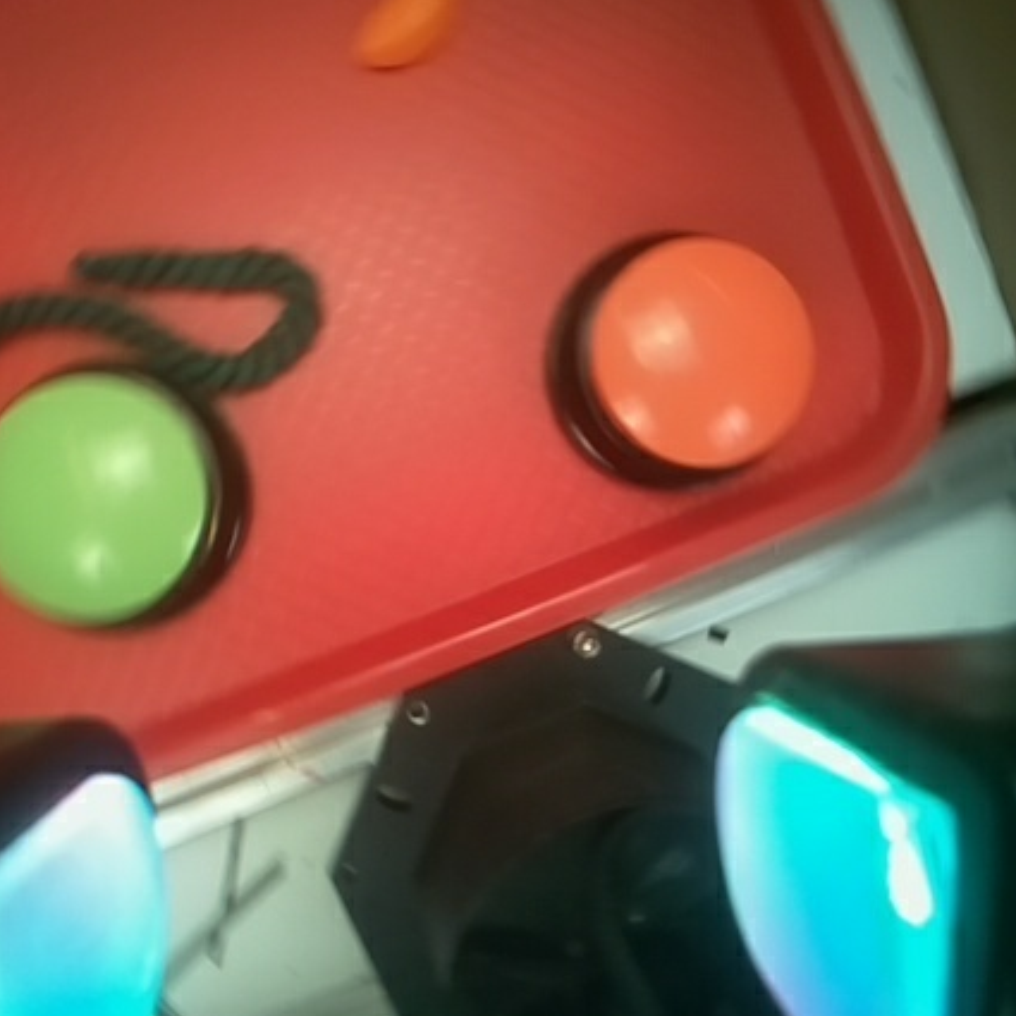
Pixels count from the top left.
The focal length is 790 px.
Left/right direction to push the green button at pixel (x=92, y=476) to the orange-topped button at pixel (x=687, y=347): right.
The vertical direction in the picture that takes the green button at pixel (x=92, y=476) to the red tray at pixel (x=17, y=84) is up.
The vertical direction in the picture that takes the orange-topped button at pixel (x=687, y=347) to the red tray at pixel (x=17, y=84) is up.
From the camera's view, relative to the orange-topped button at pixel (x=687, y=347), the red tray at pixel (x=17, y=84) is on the left.
